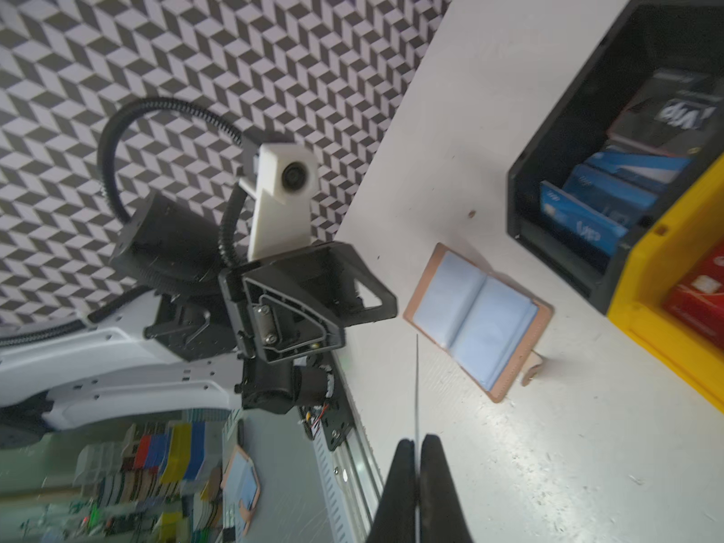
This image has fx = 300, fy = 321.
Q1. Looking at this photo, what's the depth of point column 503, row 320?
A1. 29.3 cm

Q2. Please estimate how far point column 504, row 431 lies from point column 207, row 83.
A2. 61.4 cm

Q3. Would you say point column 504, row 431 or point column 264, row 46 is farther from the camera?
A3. point column 264, row 46

